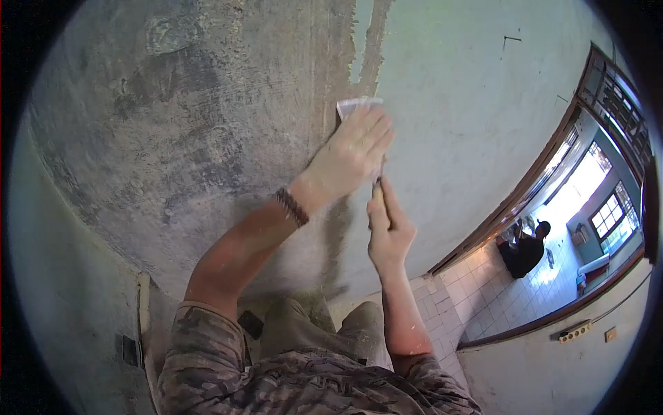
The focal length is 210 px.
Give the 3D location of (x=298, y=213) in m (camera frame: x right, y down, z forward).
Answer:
(-0.045, 0.005, 0.274)

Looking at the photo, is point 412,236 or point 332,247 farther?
point 332,247

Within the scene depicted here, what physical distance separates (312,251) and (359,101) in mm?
432

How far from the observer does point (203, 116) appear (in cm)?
20.7

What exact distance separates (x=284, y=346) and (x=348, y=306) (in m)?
1.078

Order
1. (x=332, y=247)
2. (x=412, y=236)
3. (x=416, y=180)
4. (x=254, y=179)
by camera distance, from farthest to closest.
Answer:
1. (x=332, y=247)
2. (x=416, y=180)
3. (x=254, y=179)
4. (x=412, y=236)

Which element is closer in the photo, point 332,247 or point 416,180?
point 416,180

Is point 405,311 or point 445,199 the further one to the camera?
point 445,199

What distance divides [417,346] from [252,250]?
315 mm

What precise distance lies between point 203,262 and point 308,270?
504 millimetres

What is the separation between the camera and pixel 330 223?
1.643 ft

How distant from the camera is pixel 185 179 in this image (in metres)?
0.265

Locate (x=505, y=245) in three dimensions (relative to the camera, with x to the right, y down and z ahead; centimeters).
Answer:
(219.9, 45.0, 203.6)

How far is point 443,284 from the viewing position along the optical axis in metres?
1.722

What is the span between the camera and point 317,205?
284 mm

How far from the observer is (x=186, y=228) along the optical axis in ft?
1.133

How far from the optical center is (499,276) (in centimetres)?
181.7

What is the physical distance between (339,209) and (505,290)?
2.515 metres

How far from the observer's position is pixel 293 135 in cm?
28.4

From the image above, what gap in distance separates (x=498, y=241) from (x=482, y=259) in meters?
0.443

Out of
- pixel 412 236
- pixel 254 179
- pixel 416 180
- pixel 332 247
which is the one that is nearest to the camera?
pixel 412 236

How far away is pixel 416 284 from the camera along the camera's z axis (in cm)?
170.7

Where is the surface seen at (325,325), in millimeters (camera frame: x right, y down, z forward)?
(-32, 473, 785)
